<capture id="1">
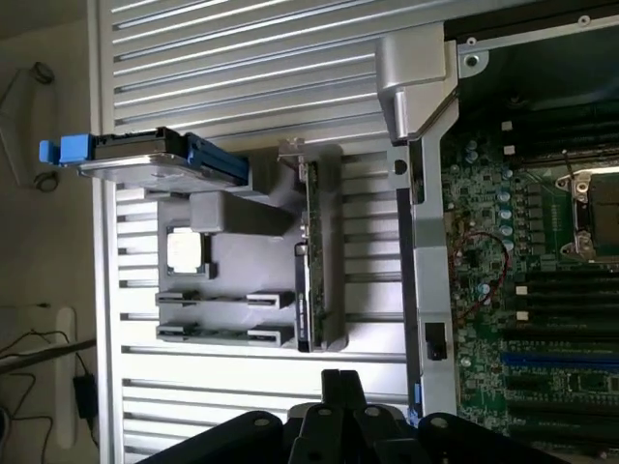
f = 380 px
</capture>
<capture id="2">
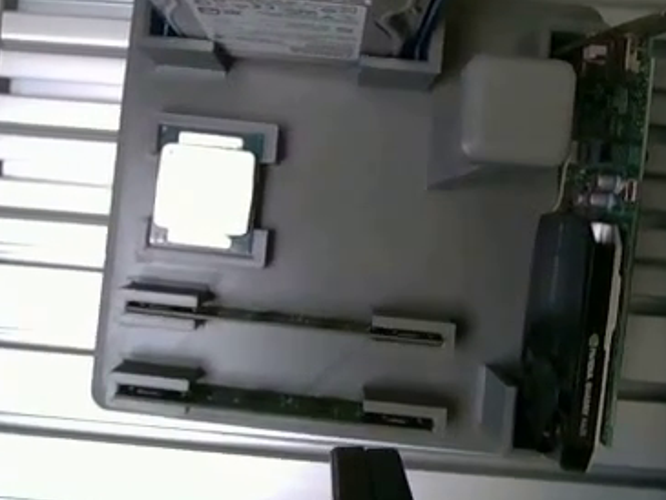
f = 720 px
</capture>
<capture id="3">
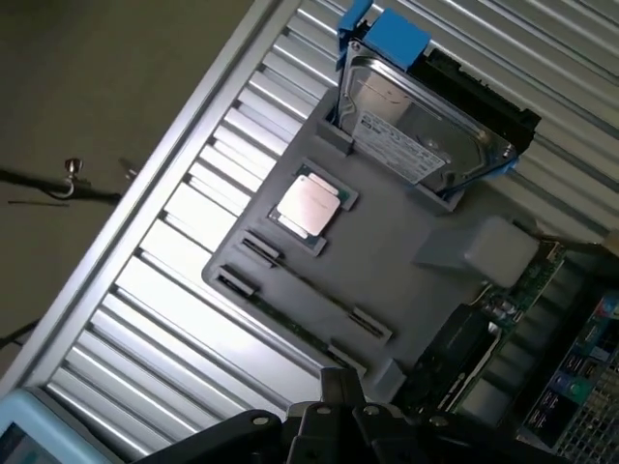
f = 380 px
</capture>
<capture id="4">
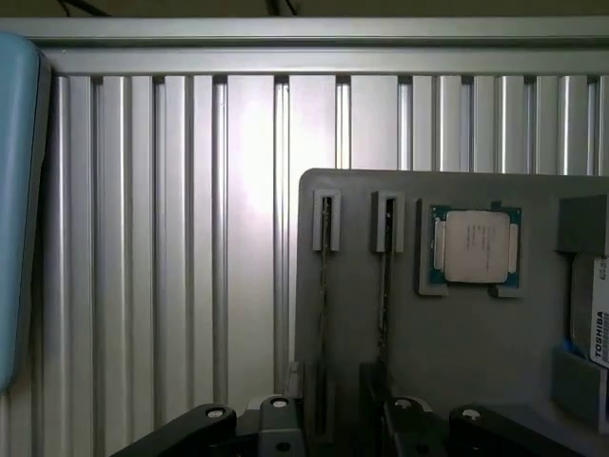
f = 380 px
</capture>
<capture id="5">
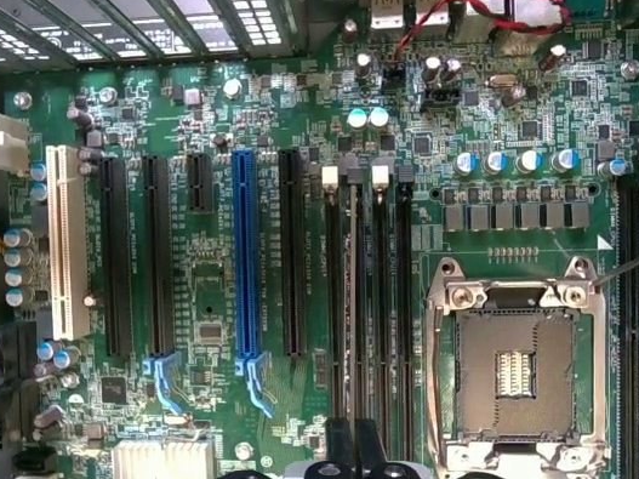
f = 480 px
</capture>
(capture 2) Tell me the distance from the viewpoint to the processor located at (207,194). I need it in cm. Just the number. 31.6
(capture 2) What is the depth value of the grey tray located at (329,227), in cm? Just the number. 33.0
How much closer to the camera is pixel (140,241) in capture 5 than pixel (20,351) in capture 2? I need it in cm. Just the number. 12.1
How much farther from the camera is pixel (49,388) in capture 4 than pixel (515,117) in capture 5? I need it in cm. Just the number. 3.3
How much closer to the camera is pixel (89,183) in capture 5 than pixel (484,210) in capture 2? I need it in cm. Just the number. 11.2
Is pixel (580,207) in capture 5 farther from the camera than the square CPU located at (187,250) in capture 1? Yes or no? No
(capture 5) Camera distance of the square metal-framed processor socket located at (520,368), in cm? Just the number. 20.6
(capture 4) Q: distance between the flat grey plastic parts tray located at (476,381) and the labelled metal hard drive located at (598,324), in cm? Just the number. 7.5
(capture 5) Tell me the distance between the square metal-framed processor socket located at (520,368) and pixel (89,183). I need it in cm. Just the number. 21.1
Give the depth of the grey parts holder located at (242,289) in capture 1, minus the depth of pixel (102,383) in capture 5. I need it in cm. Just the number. 19.2
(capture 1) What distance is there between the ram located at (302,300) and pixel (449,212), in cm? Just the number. 15.2
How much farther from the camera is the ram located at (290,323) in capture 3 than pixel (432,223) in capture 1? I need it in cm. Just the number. 11.0
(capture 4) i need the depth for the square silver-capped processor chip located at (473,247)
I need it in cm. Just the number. 21.9
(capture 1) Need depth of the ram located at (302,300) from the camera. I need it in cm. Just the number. 31.4
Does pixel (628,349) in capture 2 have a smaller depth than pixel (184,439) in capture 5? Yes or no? No
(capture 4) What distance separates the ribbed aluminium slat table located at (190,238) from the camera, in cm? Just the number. 24.3
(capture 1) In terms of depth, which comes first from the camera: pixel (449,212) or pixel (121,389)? pixel (449,212)
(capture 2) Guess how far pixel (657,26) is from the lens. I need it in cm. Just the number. 23.6
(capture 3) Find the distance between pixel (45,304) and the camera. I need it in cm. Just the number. 124.4
